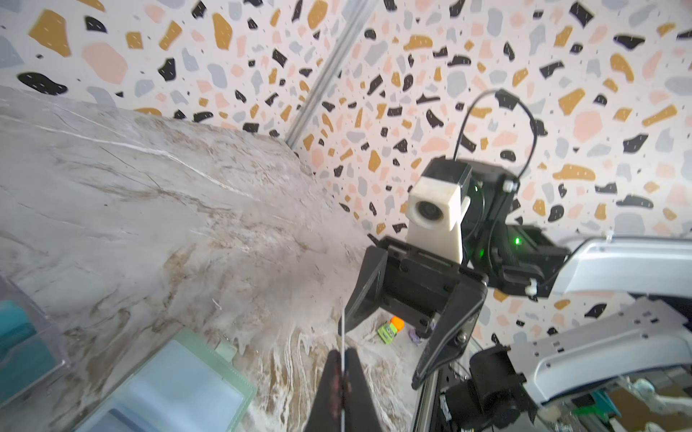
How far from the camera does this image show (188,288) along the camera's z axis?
0.991ft

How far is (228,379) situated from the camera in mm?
260

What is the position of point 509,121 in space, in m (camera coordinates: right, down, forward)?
(0.418, -0.246, 0.605)

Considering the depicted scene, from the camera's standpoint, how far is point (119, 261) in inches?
10.84

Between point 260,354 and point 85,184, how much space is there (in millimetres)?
298

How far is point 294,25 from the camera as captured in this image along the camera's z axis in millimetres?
584

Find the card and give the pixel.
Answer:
(342, 328)

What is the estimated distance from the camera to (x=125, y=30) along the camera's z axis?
393 millimetres

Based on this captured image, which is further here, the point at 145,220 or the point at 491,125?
the point at 491,125

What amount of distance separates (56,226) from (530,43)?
0.888 meters

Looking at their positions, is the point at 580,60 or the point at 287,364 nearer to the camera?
the point at 287,364

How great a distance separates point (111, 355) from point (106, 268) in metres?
0.092

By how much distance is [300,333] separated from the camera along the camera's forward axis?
360 mm

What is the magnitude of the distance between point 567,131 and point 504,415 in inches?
22.90

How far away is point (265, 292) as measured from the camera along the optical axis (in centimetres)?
37.1

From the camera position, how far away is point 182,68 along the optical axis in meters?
0.485

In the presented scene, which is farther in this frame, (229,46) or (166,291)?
(229,46)

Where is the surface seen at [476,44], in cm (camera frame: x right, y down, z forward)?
(33.3, -42.2, 60.0)
